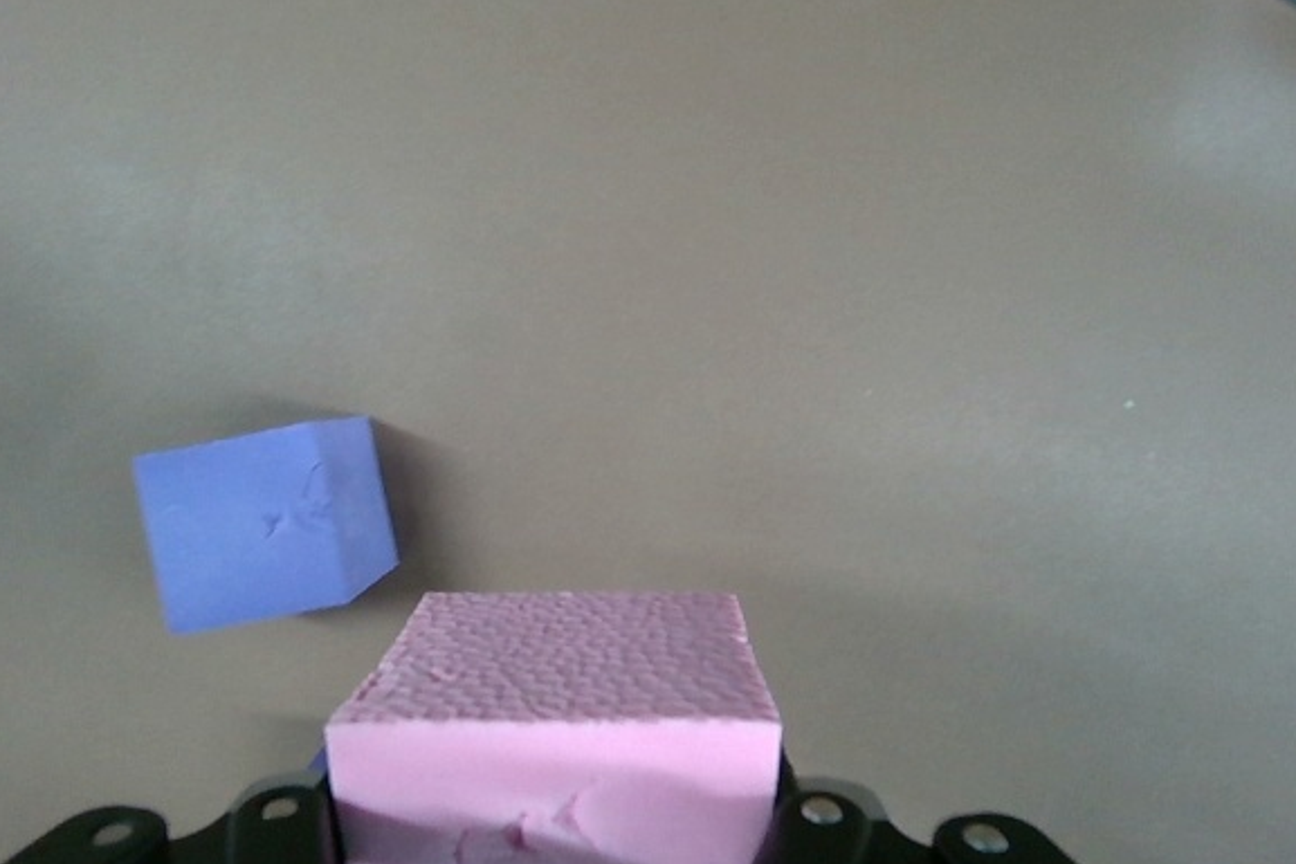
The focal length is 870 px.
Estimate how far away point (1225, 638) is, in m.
0.340
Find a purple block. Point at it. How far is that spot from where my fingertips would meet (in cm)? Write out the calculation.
Where the fingertips would meet: at (572, 760), depth: about 16.4 cm
Purple block: at (268, 524), depth: about 27.7 cm
Ahead = object depth - fingertip depth = 27.7 - 16.4 = 11.3 cm
Right of the fingertips: about -10.4 cm
Down from the fingertips: about -3.3 cm
Distance = sqrt(ahead^2 + right^2 + down^2) = sqrt(11.3^2 + (-10.4)^2 + (-3.3)^2) = 15.7 cm
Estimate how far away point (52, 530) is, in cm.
33.8
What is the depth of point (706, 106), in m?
0.328
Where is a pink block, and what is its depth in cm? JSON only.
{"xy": [551, 717], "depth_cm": 11.2}
